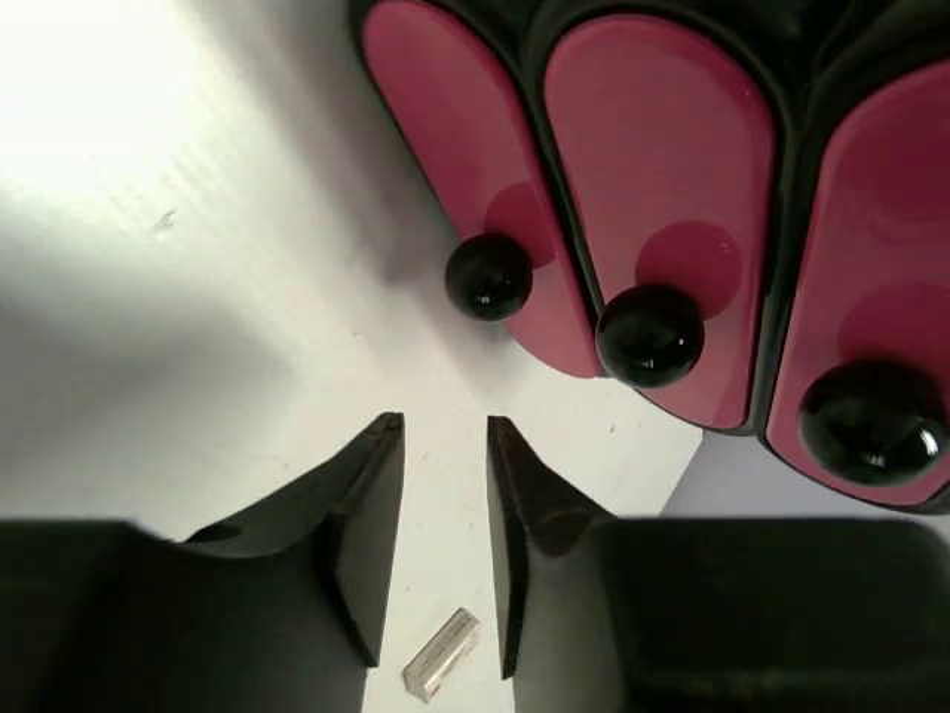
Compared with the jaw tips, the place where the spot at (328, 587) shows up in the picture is lower.
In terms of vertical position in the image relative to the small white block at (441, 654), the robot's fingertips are further up.
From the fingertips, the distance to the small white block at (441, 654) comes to 28 cm.
